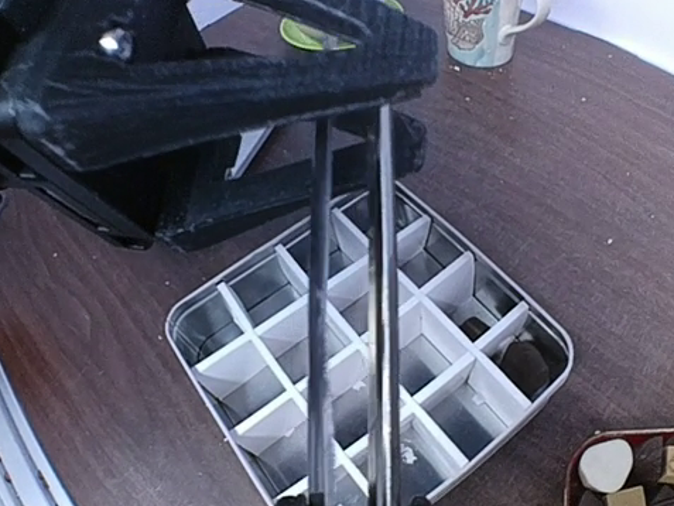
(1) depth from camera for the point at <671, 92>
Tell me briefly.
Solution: Estimated at 16.6 inches.
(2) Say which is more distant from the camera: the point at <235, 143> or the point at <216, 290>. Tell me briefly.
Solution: The point at <216, 290>, by depth.
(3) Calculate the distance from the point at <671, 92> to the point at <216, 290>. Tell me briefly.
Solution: Looks like 19.9 inches.
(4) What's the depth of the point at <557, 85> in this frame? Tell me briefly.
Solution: Approximately 17.5 inches.
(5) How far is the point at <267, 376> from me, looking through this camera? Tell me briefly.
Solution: It's 11.8 inches away.
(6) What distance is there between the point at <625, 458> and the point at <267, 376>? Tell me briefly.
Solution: Somewhere around 9.0 inches.
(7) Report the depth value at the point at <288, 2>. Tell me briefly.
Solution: Around 3.7 inches.
